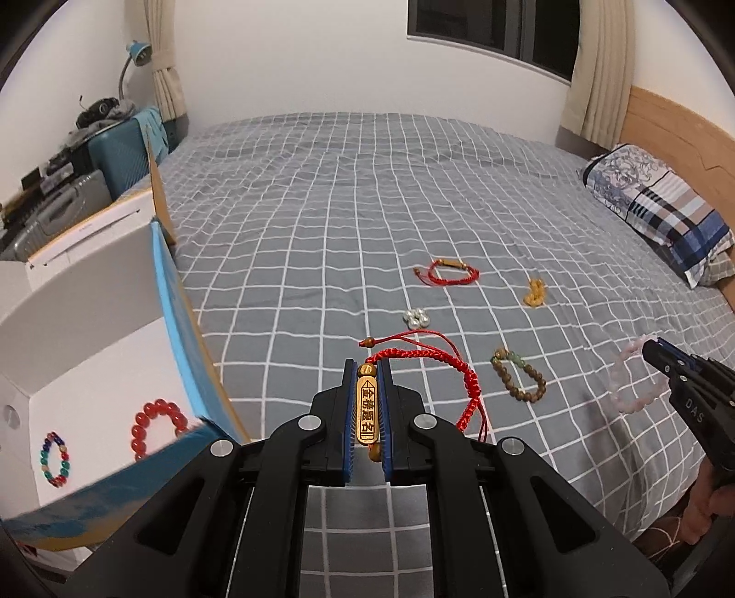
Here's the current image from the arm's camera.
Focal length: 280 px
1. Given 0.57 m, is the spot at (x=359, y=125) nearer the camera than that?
no
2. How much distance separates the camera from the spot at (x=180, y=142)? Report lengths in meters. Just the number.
0.935
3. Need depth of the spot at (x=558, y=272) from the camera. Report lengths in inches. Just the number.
15.2
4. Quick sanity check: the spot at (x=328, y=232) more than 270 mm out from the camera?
yes
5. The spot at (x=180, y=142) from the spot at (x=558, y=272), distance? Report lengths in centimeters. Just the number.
145.9
